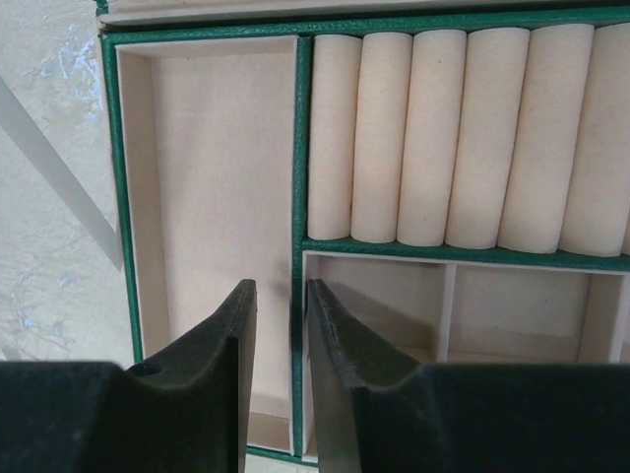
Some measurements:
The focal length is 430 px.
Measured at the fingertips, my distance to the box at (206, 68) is 0.08m.
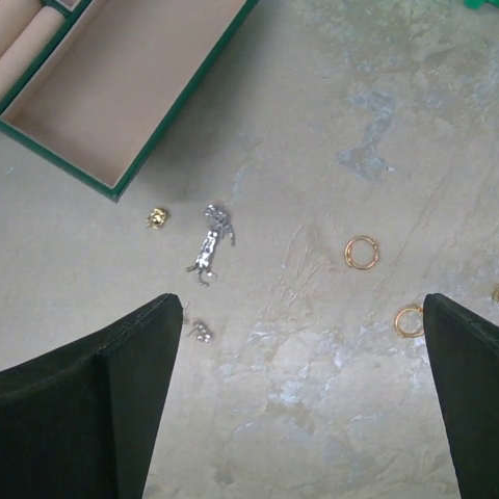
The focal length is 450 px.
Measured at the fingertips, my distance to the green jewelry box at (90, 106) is 0.17m.
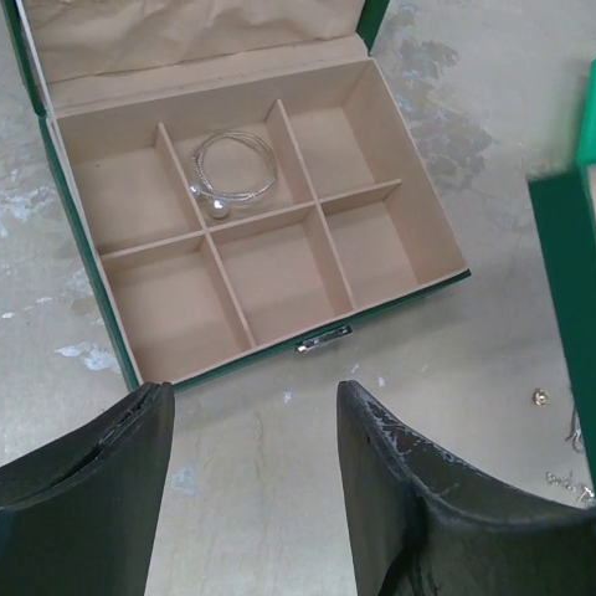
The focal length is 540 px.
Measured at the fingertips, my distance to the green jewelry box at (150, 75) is 0.25m.
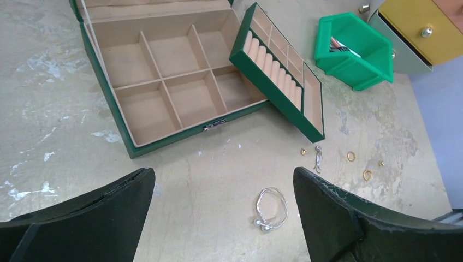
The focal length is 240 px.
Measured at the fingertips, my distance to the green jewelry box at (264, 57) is 0.25m.
